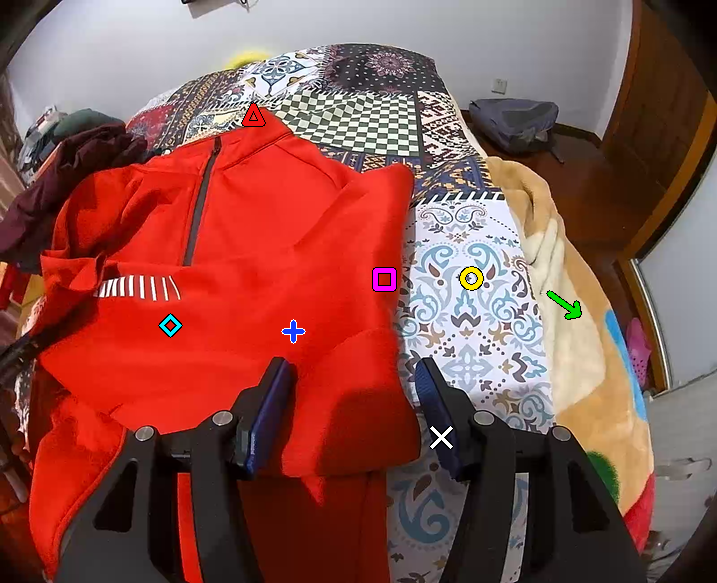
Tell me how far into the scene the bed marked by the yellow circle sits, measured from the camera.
I'd say 143 mm.
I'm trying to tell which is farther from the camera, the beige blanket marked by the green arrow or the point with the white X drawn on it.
That would be the beige blanket marked by the green arrow.
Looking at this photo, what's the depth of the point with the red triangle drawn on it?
Depth: 269 mm.
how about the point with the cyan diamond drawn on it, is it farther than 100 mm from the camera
Yes
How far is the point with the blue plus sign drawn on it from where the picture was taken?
About 134 mm.
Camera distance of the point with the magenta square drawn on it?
That's 129 mm.
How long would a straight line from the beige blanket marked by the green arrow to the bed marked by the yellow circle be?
105 mm or so.
